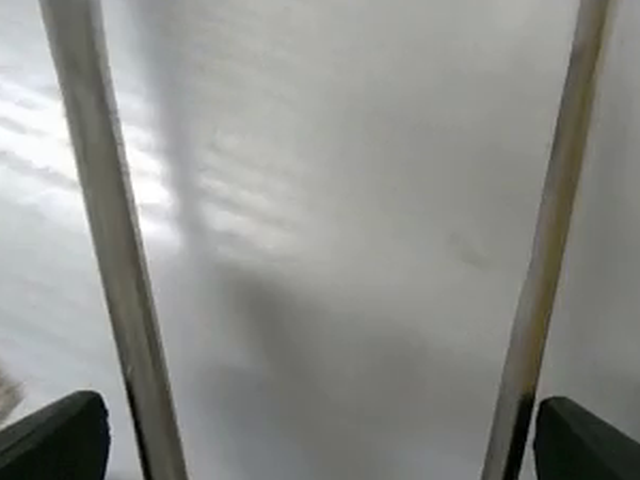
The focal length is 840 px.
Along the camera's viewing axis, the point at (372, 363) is 7 inches out.
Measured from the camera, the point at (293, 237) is 7 inches away.
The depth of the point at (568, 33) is 7 inches.
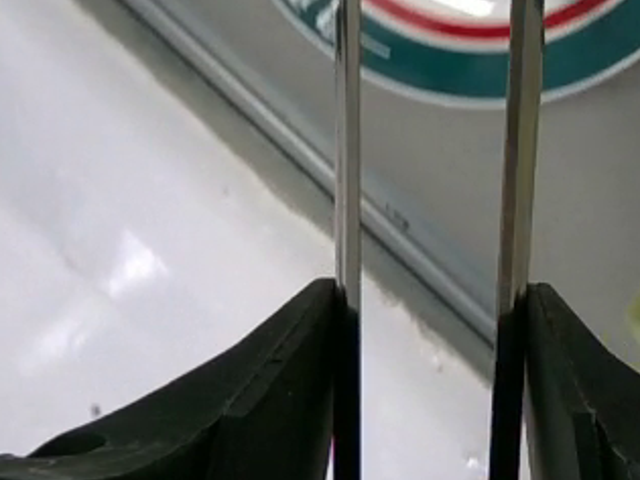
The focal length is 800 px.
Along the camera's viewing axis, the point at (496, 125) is 12 inches out.
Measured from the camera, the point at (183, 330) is 18 inches away.
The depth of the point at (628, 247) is 12 inches.
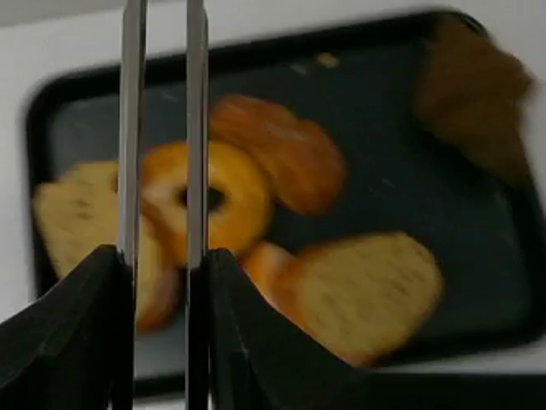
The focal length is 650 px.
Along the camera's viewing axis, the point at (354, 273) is 16 inches out.
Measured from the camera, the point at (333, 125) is 19 inches away.
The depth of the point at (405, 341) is 17 inches.
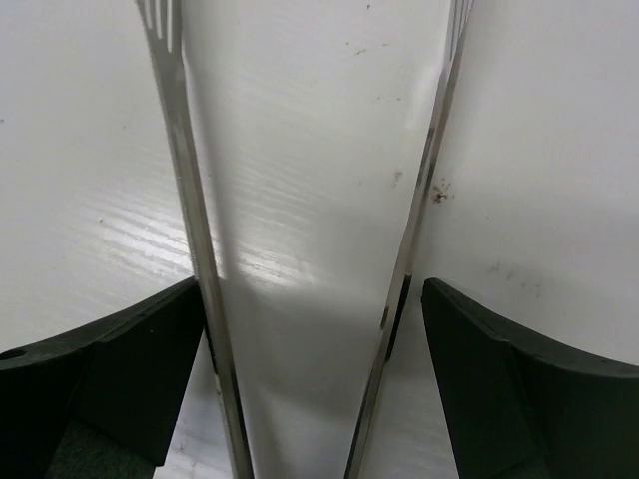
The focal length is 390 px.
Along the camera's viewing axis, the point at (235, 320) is 6 inches out.
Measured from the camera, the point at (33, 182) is 6 inches away.
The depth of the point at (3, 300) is 6 inches.
